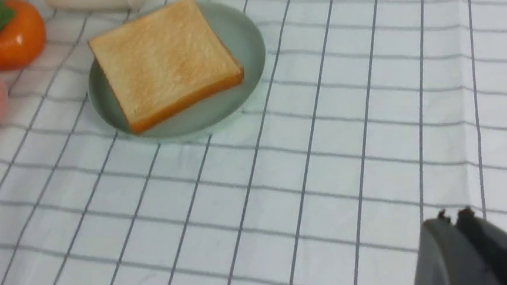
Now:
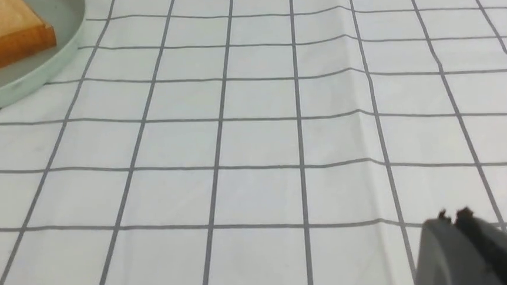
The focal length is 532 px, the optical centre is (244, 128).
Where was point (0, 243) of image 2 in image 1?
[228, 238]
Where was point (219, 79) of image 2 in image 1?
[362, 120]
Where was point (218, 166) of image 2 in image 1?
[361, 197]
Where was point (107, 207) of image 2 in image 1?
[290, 220]
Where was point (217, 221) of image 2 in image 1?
[361, 240]
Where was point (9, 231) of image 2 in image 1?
[232, 230]
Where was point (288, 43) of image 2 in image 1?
[417, 88]
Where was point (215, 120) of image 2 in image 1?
[359, 158]
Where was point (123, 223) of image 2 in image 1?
[300, 233]
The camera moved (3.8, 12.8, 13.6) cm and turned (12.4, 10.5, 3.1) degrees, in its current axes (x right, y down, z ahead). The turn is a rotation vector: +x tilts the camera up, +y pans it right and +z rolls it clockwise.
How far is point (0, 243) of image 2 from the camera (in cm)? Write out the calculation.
Same point in image 1: (228, 238)
Lens distortion: small
With the camera's turn undone = (228, 238) rotated by (-12.4, -10.5, -3.1) degrees = (133, 374)
Disparity in x = 133 - 0 = 133 px
Pixels from centre = 133 - 244 = -111 px
Depth = (focal length × move right - pixels from centre × move ahead) / disparity = (532 × 3.8 - (-111) × 13.6) / 133 = (2021.6 - (-1509.6)) / 133 = 3531.2 / 133 = 26.6 cm
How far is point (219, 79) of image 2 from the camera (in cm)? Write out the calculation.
Same point in image 1: (362, 120)
Lens distortion: small
With the camera's turn undone = (362, 120) rotated by (-12.4, -10.5, -3.1) degrees = (266, 232)
Disparity in y = 232 - 79 = 153 px
Pixels from centre = 232 - 128 = 104 px
Depth = (focal length × move down - pixels from centre × move ahead) / disparity = (532 × 12.8 - 104 × 13.6) / 153 = (6809.6 - 1414.4) / 153 = 5395.2 / 153 = 35.3 cm
